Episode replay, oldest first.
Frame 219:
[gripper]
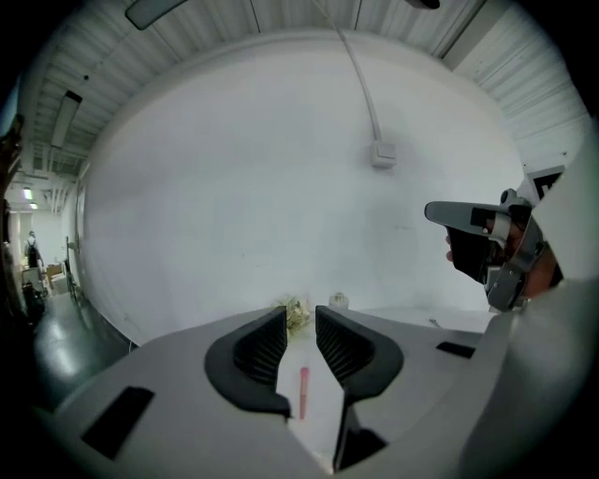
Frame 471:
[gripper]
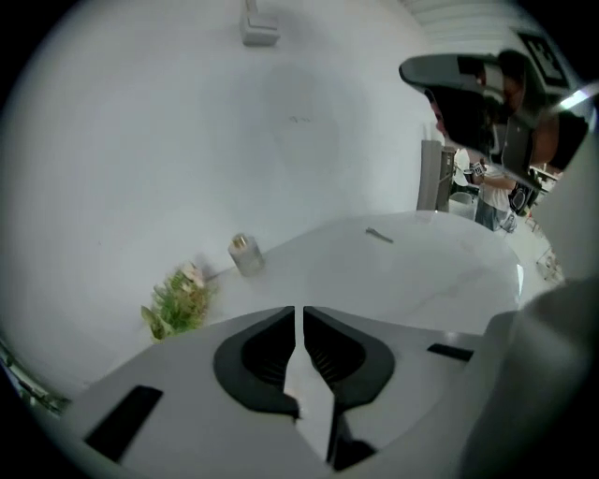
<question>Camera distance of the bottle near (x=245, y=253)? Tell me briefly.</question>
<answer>Maybe 0.293 meters.</answer>
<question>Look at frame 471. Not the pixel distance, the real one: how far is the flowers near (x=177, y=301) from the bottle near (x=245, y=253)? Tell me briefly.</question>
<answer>Straight line: 0.165 meters.</answer>
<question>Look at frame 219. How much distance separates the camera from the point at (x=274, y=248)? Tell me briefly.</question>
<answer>Approximately 0.483 meters.</answer>
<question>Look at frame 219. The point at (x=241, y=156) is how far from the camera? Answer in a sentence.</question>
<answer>That's 0.464 meters.</answer>
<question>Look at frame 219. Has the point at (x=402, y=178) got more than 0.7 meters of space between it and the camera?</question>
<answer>No.</answer>
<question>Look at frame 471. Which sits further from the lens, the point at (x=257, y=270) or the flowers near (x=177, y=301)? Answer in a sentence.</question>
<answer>It would be the point at (x=257, y=270).</answer>
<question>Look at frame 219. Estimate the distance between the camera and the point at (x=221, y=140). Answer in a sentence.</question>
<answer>The depth is 0.463 meters.</answer>
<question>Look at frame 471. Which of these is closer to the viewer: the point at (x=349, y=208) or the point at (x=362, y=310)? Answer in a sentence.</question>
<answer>That would be the point at (x=362, y=310).</answer>
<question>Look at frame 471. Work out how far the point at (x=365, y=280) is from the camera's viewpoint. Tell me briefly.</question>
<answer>Looks like 0.253 meters.</answer>
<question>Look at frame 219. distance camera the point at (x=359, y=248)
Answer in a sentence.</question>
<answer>The camera is 0.465 meters from the point at (x=359, y=248).</answer>
